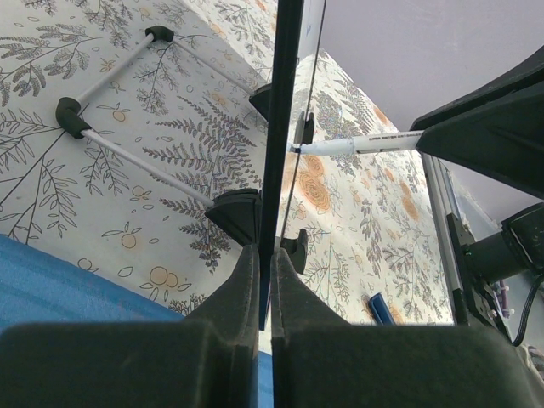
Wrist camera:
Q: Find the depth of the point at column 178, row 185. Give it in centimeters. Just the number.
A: 23.5
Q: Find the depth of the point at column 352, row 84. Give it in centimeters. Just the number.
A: 64.9
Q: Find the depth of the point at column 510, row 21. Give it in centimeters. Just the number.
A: 60.8
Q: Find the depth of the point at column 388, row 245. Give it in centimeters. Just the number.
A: 41.1
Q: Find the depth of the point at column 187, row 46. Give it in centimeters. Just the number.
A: 34.3
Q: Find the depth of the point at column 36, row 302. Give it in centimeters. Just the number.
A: 14.3
